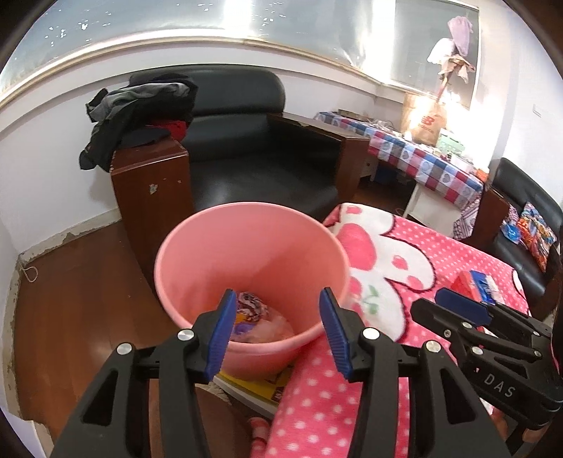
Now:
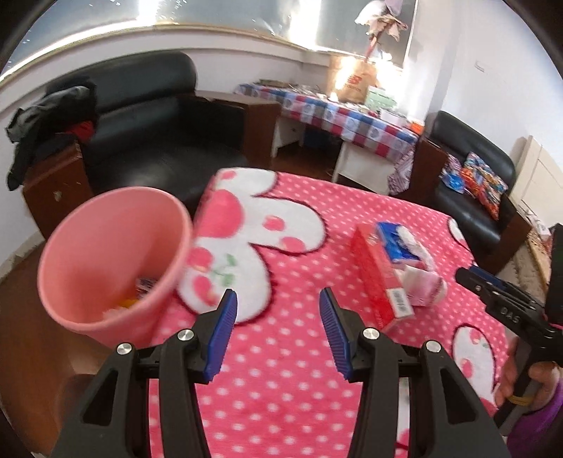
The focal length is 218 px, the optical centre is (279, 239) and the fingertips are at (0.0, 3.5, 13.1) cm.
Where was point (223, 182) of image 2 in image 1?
[351, 216]
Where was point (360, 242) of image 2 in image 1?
[462, 287]
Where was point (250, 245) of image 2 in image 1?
[385, 279]
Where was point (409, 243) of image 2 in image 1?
[494, 290]
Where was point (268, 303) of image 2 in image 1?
[404, 331]
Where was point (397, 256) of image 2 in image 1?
[484, 300]
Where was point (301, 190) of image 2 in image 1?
[413, 234]
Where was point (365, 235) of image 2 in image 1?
[467, 281]
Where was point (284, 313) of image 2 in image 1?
[416, 339]
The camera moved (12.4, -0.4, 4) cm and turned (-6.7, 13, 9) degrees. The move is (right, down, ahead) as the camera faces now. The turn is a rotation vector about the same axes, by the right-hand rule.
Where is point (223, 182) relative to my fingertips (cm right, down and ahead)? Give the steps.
Same point in image 1: (351, 216)
Lens distortion: too large to triangulate
Depth by eye: about 33.7 cm
Right of the camera: about -9.2 cm
Down from the camera: about -9.3 cm
Offset = (right, down, depth) - fingertips = (-9.2, -9.3, 33.7) - (0.0, 3.5, 13.1) = (-9.2, -12.8, 20.6) cm
Would the fingertips close on that exact spot? no
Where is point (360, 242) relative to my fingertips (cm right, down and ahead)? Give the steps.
Same point in image 1: (462, 287)
Lens distortion: too large to triangulate
Depth by eye: about 26.5 cm
Right of the camera: about 10.4 cm
Down from the camera: about 0.4 cm
Offset = (right, down, depth) - fingertips = (10.4, 0.4, 26.5) - (0.0, 3.5, 13.1) = (10.4, -3.1, 13.4) cm
Would the fingertips close on that exact spot? no
